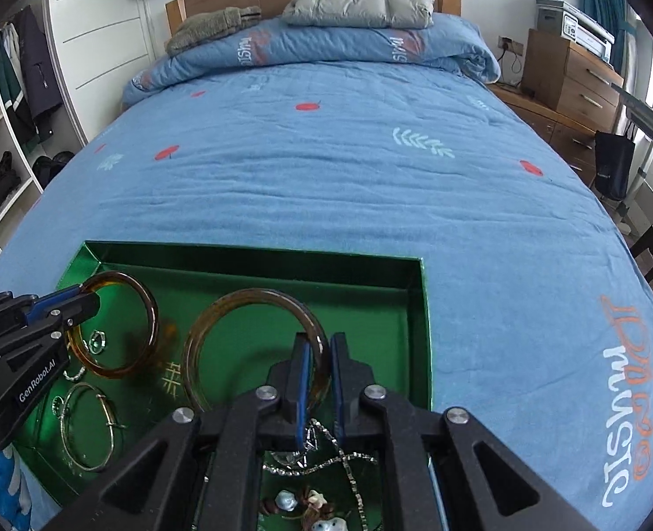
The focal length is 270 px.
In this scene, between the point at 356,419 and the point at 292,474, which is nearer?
the point at 356,419

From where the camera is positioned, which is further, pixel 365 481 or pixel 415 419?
pixel 365 481

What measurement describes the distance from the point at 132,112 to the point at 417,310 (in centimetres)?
106.7

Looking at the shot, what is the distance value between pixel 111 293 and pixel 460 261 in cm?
30.0

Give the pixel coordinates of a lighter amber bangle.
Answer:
(201, 337)

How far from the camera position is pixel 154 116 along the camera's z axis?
1.751 ft

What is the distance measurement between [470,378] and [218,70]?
1164 millimetres

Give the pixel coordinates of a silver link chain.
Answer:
[346, 461]

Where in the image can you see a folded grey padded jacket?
[360, 9]

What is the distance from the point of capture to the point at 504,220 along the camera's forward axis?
0.227m

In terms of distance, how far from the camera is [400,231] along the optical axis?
21.9 centimetres

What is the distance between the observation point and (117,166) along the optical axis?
14.10 inches

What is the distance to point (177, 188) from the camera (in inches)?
11.01

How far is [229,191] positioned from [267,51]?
817mm

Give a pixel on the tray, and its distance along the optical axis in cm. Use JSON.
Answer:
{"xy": [417, 324], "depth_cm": 14.4}

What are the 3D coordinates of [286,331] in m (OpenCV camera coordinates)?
(-0.025, 0.041, 0.163)

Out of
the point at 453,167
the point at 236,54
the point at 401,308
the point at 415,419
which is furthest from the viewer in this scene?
the point at 236,54

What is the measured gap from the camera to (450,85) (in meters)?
0.587

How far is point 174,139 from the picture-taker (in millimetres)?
386

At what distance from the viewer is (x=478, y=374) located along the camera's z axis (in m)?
0.140

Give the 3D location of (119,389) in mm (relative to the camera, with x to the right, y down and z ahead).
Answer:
(-146, 87, 133)
